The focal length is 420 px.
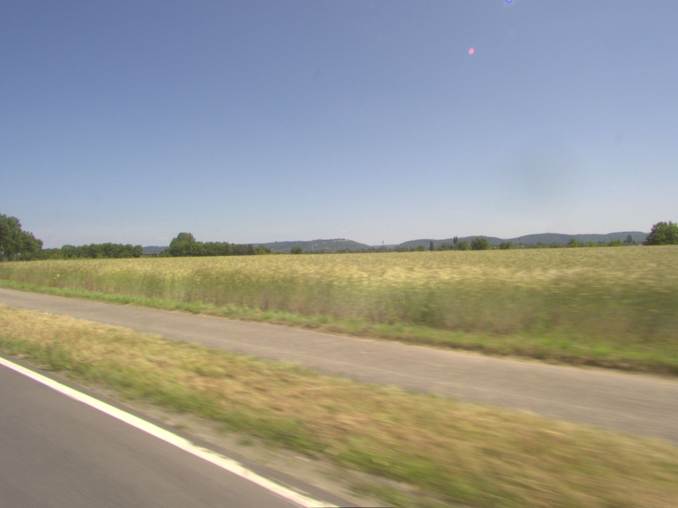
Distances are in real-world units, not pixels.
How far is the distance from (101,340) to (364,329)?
16.5 ft

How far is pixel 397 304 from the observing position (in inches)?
420

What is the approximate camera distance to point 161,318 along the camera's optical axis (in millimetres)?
11330

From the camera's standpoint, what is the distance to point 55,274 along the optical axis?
85.8ft

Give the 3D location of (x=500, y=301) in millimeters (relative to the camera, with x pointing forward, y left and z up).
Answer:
(9108, -3587, -1009)

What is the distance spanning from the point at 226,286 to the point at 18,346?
7894 mm

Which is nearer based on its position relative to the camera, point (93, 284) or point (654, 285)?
point (654, 285)

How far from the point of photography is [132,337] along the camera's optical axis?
314 inches

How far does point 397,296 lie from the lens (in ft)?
35.8

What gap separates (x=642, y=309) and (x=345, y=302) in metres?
6.74

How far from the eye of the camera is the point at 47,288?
21.9 metres

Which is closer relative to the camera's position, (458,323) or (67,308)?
(458,323)

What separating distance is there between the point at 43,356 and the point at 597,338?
9236 mm

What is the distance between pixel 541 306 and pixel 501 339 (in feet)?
4.51

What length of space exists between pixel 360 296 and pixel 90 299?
12.2 meters

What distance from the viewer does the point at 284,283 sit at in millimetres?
13667

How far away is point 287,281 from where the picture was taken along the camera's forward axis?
43.3 feet

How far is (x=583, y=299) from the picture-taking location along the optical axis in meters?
8.03

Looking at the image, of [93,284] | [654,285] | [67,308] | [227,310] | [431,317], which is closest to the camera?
[654,285]

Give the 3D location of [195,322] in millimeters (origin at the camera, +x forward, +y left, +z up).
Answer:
(10619, 3606, -1659)

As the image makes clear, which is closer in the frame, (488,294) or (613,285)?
(613,285)

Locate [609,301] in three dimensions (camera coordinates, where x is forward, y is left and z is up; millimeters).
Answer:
(7801, -5213, -882)

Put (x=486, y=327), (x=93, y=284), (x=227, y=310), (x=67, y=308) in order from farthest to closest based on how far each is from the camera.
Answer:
(x=93, y=284)
(x=67, y=308)
(x=227, y=310)
(x=486, y=327)
